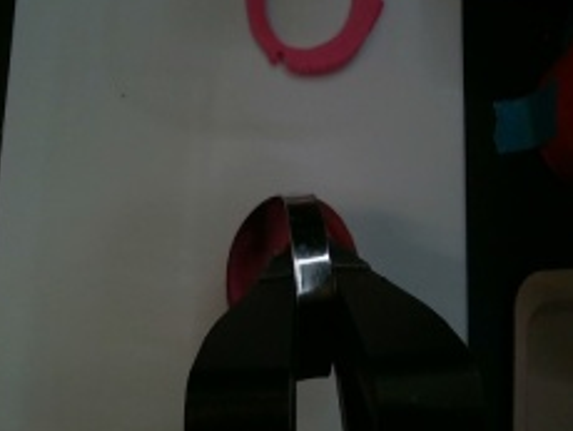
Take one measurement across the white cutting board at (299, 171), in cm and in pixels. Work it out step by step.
Actual size: about 25.0 cm
Opposite edges: (1, 171), (464, 171)
Apparent size = 464 - 1 = 463 px
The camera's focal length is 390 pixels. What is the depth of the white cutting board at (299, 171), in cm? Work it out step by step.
Depth = focal length * actual size / apparent size = 390 * 25.0 / 463 = 21.1 cm
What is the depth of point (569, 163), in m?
0.192
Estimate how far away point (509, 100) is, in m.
0.212
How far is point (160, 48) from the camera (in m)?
0.216
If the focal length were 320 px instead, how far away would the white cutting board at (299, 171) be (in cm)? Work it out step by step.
Depth = focal length * actual size / apparent size = 320 * 25.0 / 463 = 17.3 cm
